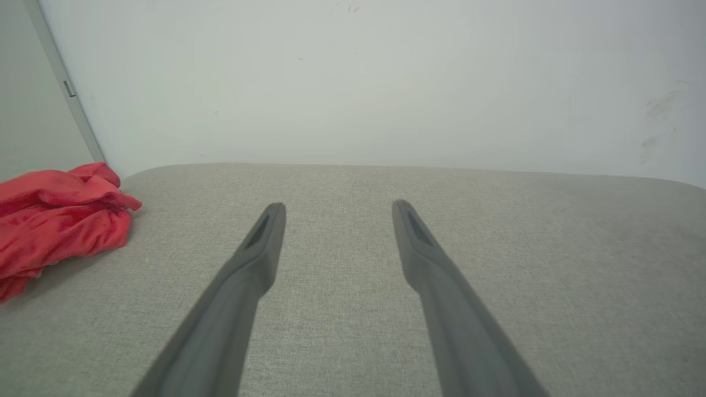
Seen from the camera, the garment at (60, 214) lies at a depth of 0.249m.
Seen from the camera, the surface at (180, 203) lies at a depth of 0.359m.
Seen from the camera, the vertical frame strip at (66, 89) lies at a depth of 0.582m.
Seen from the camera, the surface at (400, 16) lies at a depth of 0.525m.
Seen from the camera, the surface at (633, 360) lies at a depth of 0.190m.
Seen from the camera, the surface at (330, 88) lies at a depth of 0.593m.
